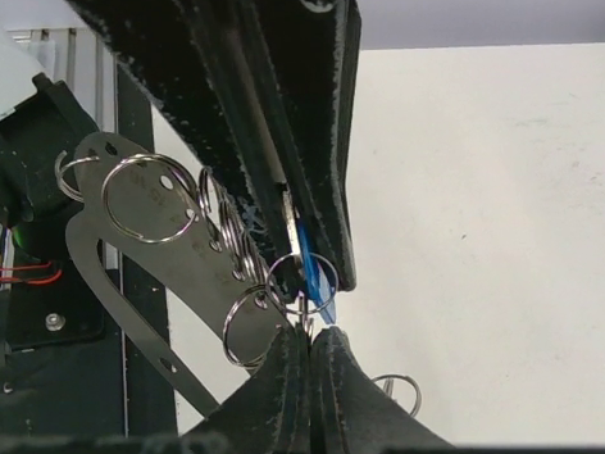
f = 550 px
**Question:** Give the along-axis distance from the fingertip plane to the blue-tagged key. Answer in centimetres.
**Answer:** 0.6 cm

